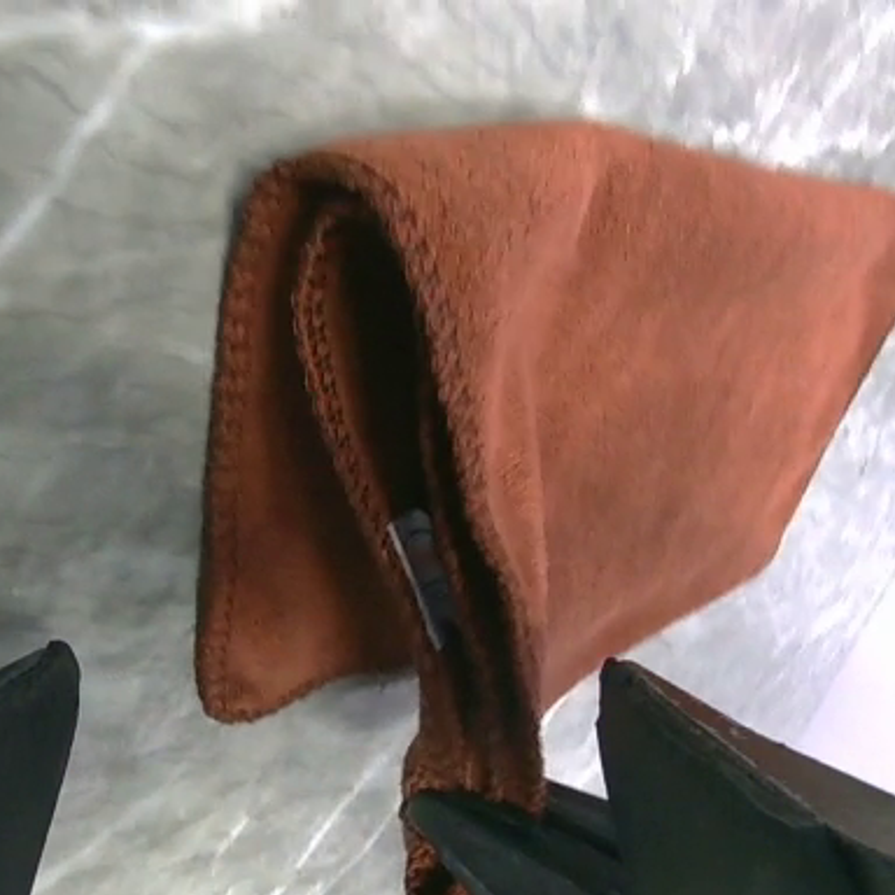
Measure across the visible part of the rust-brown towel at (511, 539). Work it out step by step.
Actual size ~ 13.3 cm
Edge pixels: (454, 785), (608, 127)
Apparent size = sqrt((608 - 454)**2 + (785 - 127)**2) = 676 px
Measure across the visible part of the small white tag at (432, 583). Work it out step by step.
Actual size ~ 2.2 cm
Edge pixels: (404, 513), (449, 625)
Apparent size = sqrt((449 - 404)**2 + (625 - 513)**2) = 121 px
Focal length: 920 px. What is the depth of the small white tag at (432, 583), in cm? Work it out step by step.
Depth = focal length * actual size / apparent size = 920 * 2.2 / 121 = 16.7 cm
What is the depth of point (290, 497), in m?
0.176
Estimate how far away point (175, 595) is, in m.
0.176
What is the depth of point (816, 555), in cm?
49.7
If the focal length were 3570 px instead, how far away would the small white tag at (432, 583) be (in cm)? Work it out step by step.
Depth = focal length * actual size / apparent size = 3570 * 2.2 / 121 = 64.9 cm
